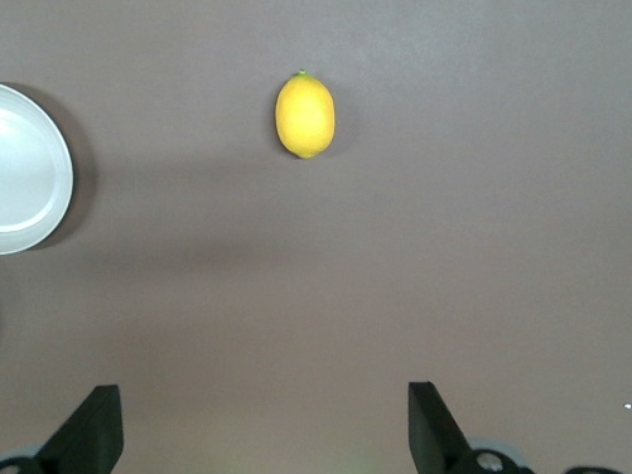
### Tell me the width of the lemon near (304, 106) in the real world. Use millimeters. Number only.
61

### Looking at this photo, what's the depth of the lemon near (304, 106)? Use millimeters. Number only.
495

### What is the longest measurement of the lemon near (304, 106)? Use millimeters. Number only.
91

